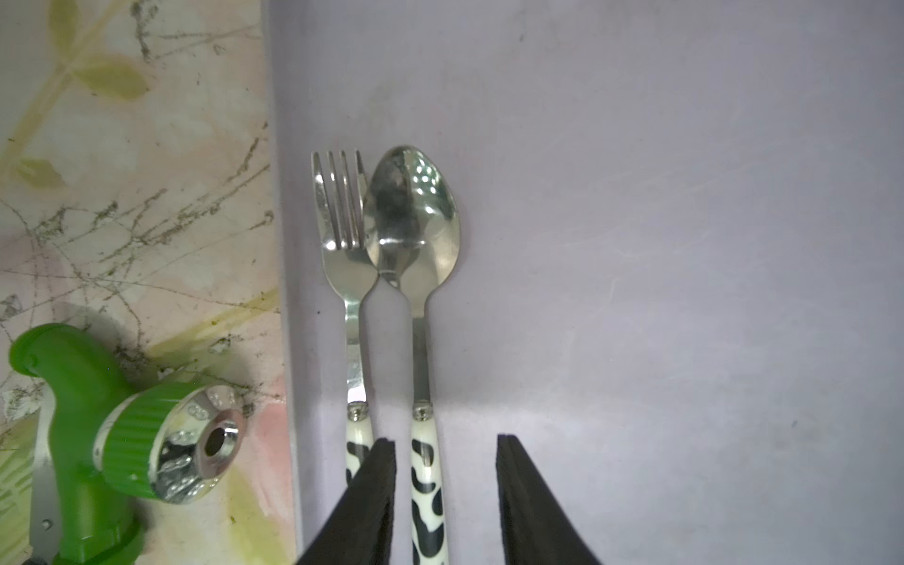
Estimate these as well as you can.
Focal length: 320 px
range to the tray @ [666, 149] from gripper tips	5.5 inches.
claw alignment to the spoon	0.5 inches left / 1.9 inches up.
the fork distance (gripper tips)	3.0 inches.
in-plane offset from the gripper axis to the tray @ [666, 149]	3.6 inches right / 2.9 inches up.
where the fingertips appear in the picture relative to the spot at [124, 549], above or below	Above.
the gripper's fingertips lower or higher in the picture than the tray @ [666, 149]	Lower.
